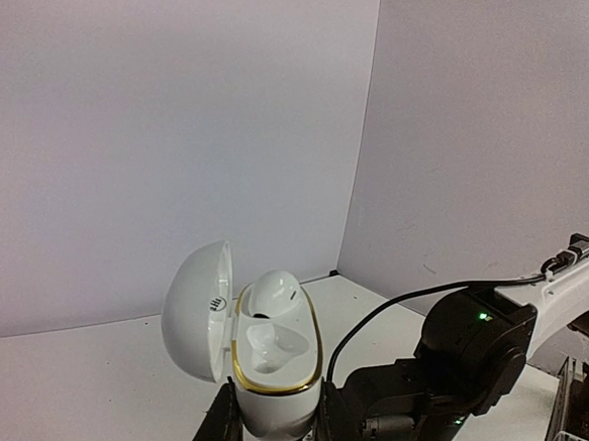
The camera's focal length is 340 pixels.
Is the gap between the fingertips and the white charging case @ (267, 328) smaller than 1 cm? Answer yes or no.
no
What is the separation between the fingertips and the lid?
about 3.7 cm
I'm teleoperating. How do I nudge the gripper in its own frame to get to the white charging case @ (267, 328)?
0.3 cm to the left, 2.4 cm up, 0.7 cm forward
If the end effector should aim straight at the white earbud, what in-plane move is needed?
0.1 cm to the left, 2.8 cm up
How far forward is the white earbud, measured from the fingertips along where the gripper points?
about 1.7 cm
